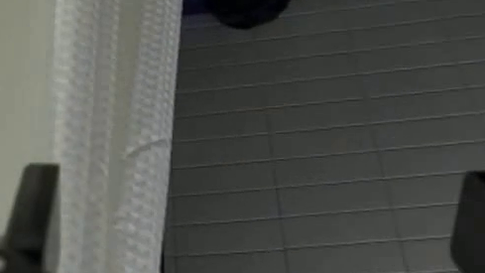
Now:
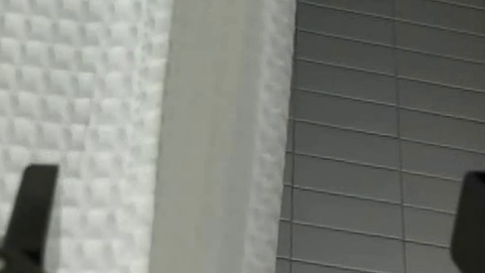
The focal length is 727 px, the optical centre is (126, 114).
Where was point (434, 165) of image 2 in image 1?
out of view
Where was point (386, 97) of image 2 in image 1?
out of view
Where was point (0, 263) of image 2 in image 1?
on the gripper
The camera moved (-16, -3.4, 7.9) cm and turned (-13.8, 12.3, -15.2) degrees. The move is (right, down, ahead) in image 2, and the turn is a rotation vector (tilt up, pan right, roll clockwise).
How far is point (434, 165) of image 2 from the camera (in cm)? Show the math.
In image 1: out of view, so can't triangulate
Estimated depth: about 154.9 cm
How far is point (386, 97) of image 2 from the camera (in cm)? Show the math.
In image 1: out of view, so can't triangulate
Estimated depth: about 160.4 cm
